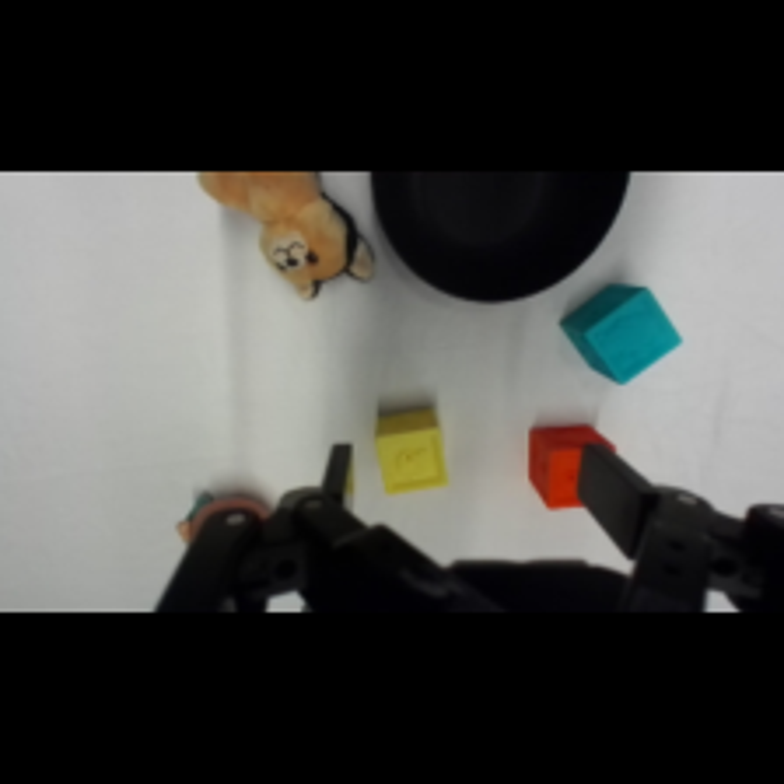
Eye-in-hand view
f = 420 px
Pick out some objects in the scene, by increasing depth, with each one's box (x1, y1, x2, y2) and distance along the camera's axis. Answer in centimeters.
1. brown plush toy: [200, 172, 374, 301], 30.6 cm
2. teal cube: [564, 287, 682, 385], 33.0 cm
3. black bowl: [374, 172, 630, 301], 35.7 cm
4. red cube: [528, 427, 616, 511], 36.3 cm
5. yellow cube: [378, 410, 448, 494], 36.6 cm

